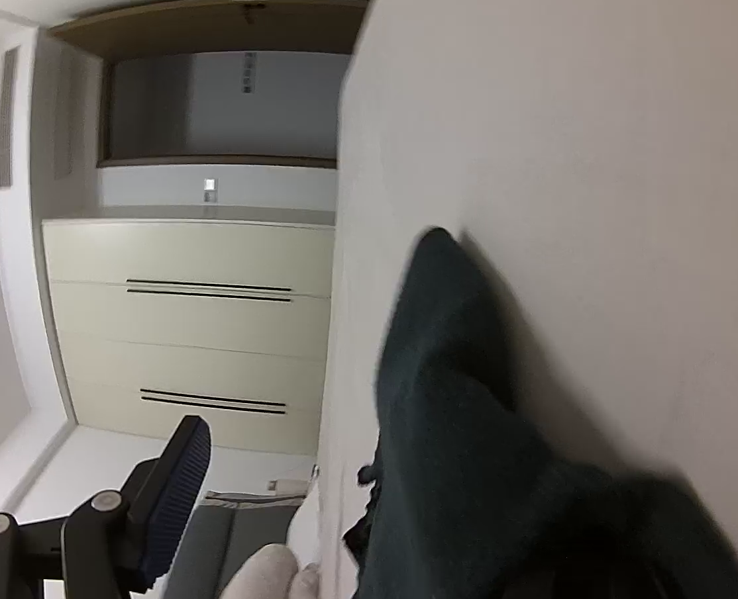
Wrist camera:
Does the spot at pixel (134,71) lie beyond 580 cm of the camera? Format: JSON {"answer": false}
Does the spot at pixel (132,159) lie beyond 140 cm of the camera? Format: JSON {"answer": true}
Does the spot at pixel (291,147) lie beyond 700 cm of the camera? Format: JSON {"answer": false}
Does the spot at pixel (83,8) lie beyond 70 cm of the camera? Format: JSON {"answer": true}
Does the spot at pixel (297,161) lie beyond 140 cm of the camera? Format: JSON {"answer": true}
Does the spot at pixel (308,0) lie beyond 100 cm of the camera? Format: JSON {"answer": true}
